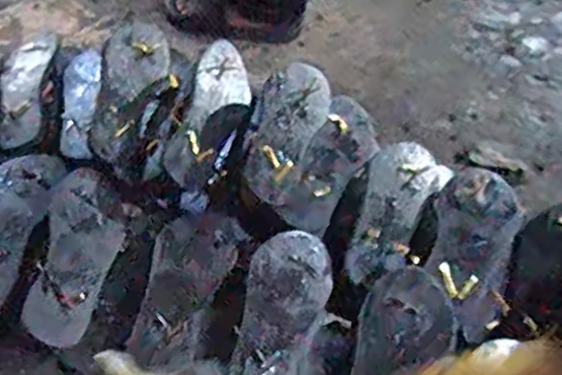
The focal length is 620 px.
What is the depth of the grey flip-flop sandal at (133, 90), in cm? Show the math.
Opposite edges: (136, 21), (113, 163)
Actual size: about 20.1 cm
Size in the image = sqrt((136 - 113)^2 + (163 - 21)^2) = 144 px
Distance from the camera = focal length * actual size / size in the image = 620 * 20.1 / 144 = 86.5 cm
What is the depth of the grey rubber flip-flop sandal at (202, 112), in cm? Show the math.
Opposite edges: (235, 47), (181, 187)
Actual size: about 20.7 cm
Size in the image = sqrt((235 - 181)^2 + (187 - 47)^2) = 150 px
Distance from the camera = focal length * actual size / size in the image = 620 * 20.7 / 150 = 85.6 cm
